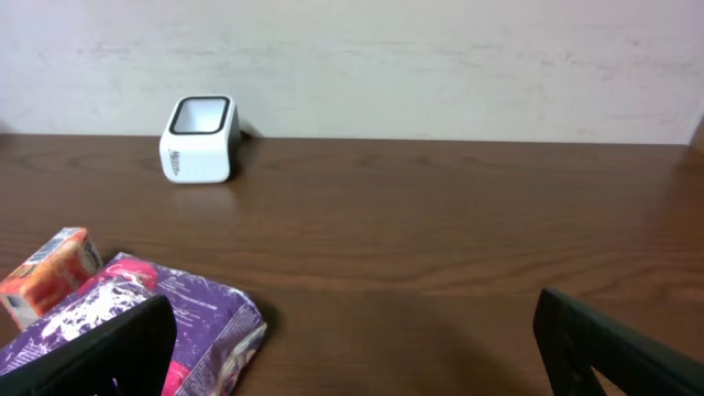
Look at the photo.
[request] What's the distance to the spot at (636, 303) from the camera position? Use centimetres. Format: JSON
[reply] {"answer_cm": 30.3}
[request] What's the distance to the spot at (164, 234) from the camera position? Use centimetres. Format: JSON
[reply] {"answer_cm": 38.4}
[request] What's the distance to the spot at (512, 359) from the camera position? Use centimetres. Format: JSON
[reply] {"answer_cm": 25.9}
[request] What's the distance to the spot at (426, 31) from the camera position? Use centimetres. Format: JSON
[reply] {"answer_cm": 51.8}
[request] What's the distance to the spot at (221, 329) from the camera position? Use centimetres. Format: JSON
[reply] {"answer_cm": 21.8}
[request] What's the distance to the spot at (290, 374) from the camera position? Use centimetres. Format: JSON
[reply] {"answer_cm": 25.0}
